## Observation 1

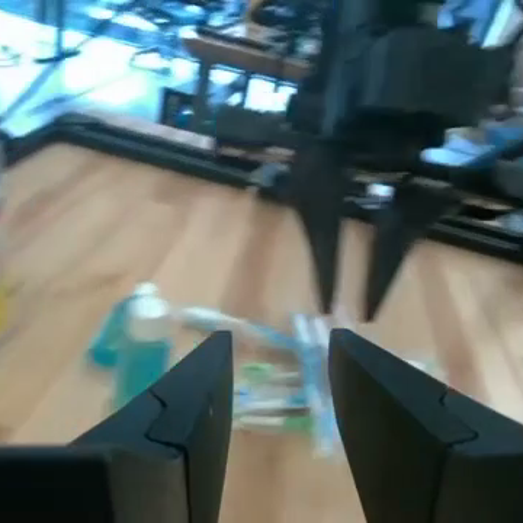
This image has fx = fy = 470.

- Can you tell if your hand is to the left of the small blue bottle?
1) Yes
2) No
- 2) No
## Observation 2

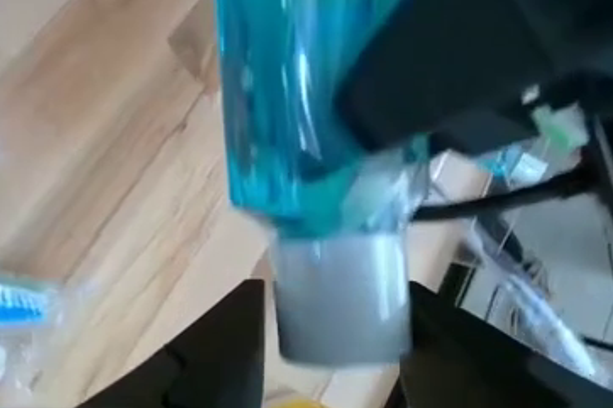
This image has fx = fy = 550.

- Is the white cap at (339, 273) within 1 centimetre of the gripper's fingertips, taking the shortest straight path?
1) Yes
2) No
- 2) No
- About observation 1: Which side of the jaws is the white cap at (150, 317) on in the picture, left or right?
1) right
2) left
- 2) left
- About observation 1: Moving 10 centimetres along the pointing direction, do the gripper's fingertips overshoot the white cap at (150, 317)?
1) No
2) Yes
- 1) No
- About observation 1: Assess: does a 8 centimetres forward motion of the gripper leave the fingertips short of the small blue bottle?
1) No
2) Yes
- 2) Yes
